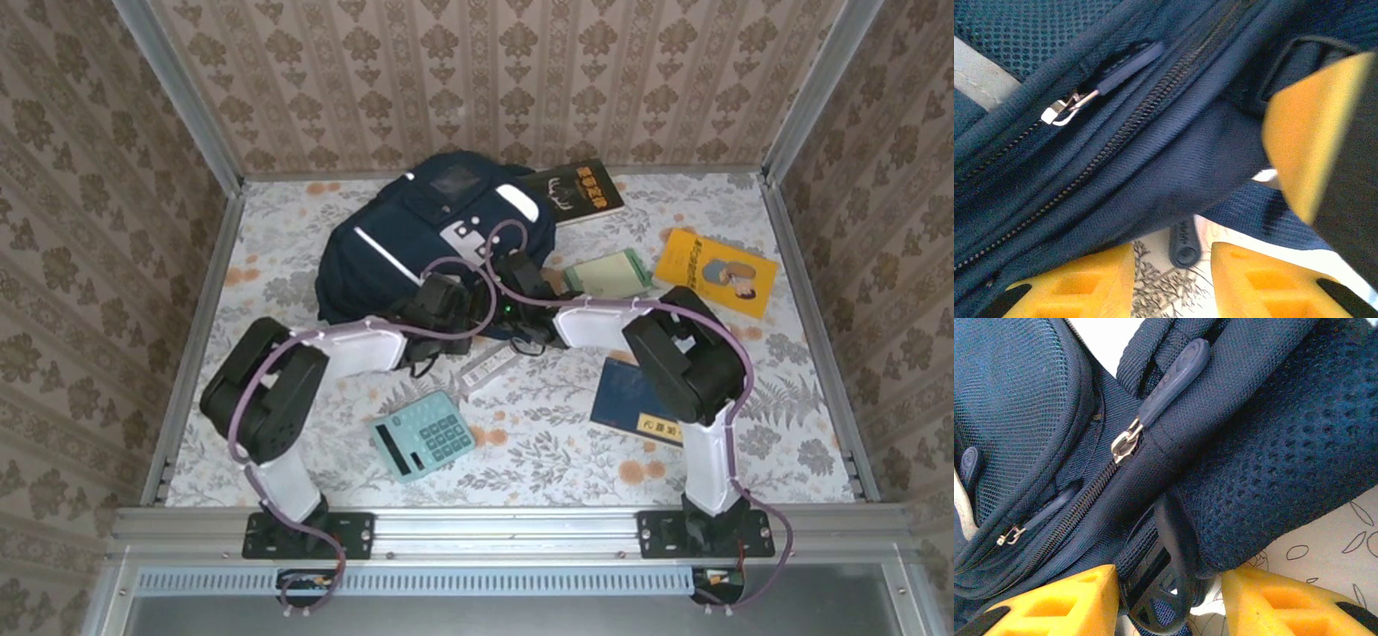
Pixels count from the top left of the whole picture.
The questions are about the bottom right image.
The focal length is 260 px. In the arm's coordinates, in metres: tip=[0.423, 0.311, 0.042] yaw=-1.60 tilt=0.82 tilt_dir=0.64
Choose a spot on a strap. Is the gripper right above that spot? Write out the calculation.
Strap: at (1172, 540)
Where the gripper would land: (1171, 575)
Error right in the picture ≈ 0.016 m
Error up in the picture ≈ 0.014 m
Picture right, in the arm's axes = (cos(yaw), sin(yaw)) = (cos(-1.60), sin(-1.60)) = (-0.029, -1.000)
Picture up, in the arm's axes = (-sin(yaw), cos(yaw)) = (1.000, -0.029)
Move = error right × picture right + error up × picture up = 0.016 × (-0.029, -1.000) + 0.014 × (1.000, -0.029) = (0.014, -0.016) m
Target = tip + move = (0.423, 0.311) + (0.014, -0.016) = (0.437, 0.295) m
Length of the move = √(0.014² + (-0.016)²) = 0.021 m
Lined up (within 0.02 m)? 0.021 ≥ 0.02, so no
